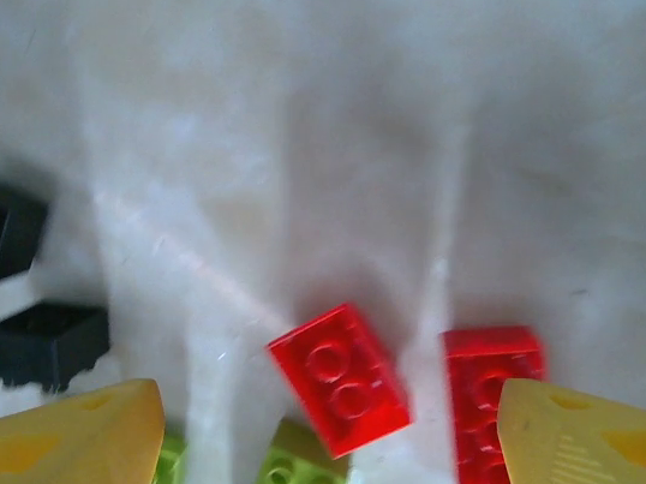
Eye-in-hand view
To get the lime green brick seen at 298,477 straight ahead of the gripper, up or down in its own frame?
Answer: The gripper should go down.
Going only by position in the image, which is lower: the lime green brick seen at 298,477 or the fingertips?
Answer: The lime green brick seen at 298,477 is lower in the image.
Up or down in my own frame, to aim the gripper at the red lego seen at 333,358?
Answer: Go down.
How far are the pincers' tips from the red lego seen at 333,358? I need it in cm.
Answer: I'd put it at 7.0 centimeters.
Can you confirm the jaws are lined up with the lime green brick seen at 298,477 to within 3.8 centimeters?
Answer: No.
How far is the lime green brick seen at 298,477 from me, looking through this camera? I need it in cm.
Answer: Looks like 17.3 centimeters.
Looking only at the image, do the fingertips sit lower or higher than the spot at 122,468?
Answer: The fingertips are higher in the image.
